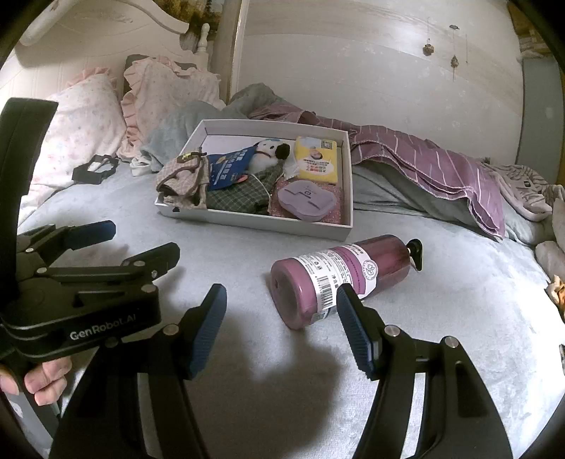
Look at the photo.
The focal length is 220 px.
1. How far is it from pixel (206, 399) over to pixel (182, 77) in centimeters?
106.4
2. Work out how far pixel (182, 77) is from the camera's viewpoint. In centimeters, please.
70.2
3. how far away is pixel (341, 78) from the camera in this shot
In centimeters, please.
90.1
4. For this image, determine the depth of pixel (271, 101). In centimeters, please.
74.4
